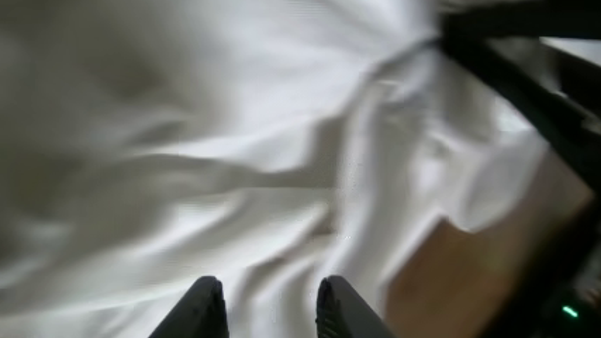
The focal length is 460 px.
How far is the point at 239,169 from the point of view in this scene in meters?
0.143

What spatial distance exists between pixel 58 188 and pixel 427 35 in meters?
0.134

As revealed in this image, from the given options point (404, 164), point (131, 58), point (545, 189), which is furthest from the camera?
point (545, 189)

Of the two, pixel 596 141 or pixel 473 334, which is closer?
pixel 596 141

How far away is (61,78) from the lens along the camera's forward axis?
9.7 centimetres

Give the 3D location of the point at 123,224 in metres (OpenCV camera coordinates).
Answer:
(-0.046, 0.014, 0.117)

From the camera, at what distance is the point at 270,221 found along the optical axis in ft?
0.523

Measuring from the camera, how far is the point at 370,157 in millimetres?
179

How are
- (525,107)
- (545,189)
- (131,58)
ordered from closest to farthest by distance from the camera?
1. (131,58)
2. (525,107)
3. (545,189)

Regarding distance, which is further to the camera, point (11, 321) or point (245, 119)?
point (245, 119)

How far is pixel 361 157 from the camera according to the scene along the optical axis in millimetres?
175

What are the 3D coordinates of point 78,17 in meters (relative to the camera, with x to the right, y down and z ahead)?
(-0.048, -0.033, 0.094)

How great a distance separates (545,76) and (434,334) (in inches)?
8.37

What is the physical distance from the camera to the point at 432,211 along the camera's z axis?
24.4 centimetres

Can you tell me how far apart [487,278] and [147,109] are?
31.7 centimetres

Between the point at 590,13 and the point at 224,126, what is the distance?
0.102m

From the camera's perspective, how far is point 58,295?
4.38 inches

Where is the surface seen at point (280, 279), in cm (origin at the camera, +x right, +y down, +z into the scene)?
(-0.8, 4.1, 17.4)

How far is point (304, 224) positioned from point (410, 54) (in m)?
0.074

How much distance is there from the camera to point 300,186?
0.163 m

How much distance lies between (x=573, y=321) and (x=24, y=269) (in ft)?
1.432

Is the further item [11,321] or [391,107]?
[391,107]

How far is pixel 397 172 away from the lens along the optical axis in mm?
202
